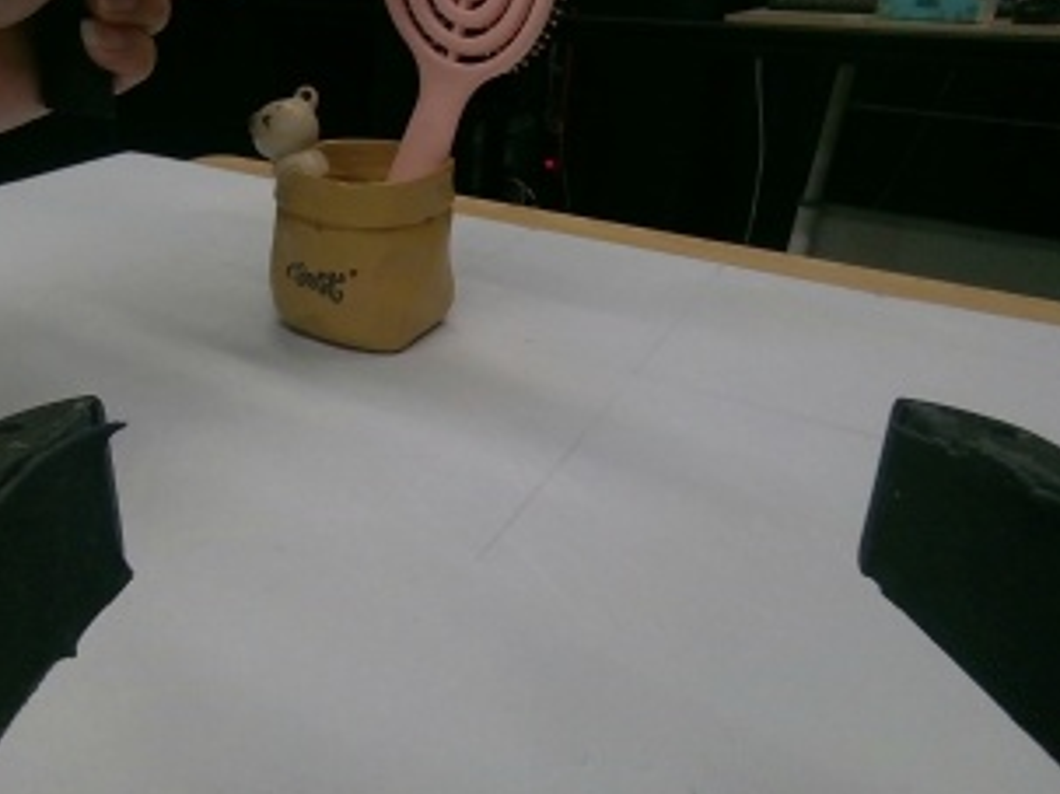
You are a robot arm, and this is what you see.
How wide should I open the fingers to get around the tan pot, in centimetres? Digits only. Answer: 7.6
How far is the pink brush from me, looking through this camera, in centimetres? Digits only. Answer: 29.2
